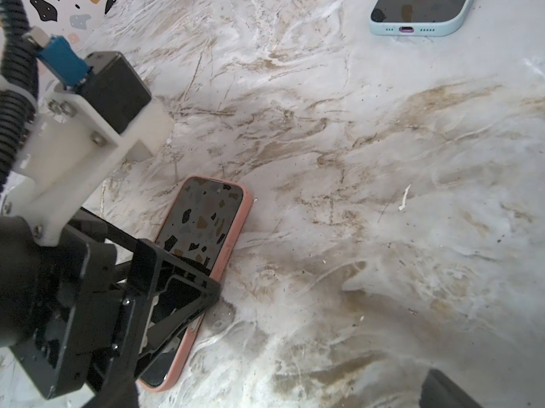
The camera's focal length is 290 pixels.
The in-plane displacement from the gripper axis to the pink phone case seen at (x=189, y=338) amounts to 6.1 cm left and 7.2 cm down.
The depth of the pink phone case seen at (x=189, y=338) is 20.1 cm.
